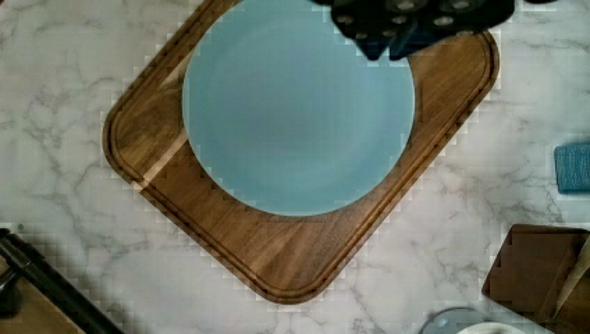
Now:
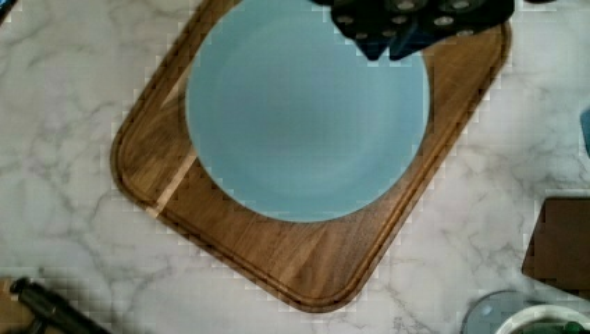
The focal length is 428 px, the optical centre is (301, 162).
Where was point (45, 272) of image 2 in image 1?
[24, 228]
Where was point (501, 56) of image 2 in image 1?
[488, 84]
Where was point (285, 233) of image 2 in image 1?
[263, 223]
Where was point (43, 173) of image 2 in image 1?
[37, 135]
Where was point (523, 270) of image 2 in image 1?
[483, 291]
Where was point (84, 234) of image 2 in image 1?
[68, 198]
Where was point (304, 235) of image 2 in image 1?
[280, 228]
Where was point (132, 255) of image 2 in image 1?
[112, 226]
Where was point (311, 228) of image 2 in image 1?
[287, 222]
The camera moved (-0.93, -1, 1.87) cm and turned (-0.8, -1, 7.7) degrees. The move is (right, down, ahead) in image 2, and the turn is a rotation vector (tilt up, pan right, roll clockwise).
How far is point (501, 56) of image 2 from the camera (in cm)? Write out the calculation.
Match in image 1: (488, 84)
Lens distortion: small
Without the rotation = (488, 84) rotated by (0.8, 1, -7.7) degrees = (485, 52)
Parallax in x = 485 - 501 = -16 px
Pixels from centre = 485 - 301 = 184 px
Depth = (focal length * move right - pixels from centre * move ahead) / parallax = (428 * (-0.93) - 184 * 1.87) / (-16) = (-398.04 - 344.08) / (-16) = -742.12 / (-16) = 46.4 cm
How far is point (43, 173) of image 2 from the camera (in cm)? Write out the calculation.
Match in image 1: (37, 135)
Lens distortion: small
Without the rotation = (37, 135) rotated by (0.8, 1, -7.7) degrees = (45, 164)
Parallax in y = 164 - 173 = -9 px, too small to triangulate
Depth by eye ~ 49.4 cm
